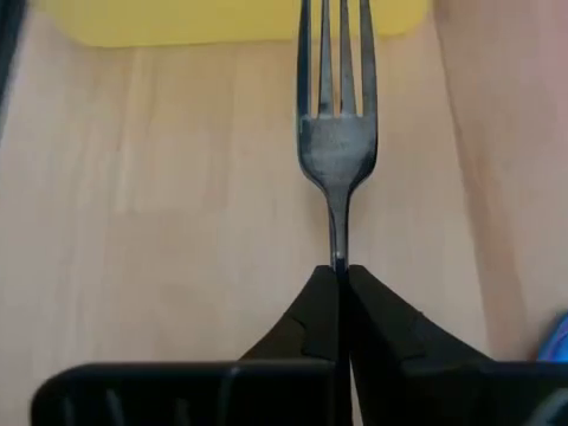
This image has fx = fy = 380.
The range from the camera to the surface at (120,27) is 16.7 centimeters.
From the lens, the surface at (555,55) is about 15.3 centimeters away.
The surface at (97,47) is at a depth of 17.5 centimeters.
The distance from the camera to the surface at (75,117) exceeds that to the surface at (460,347) by 10.3 centimeters.
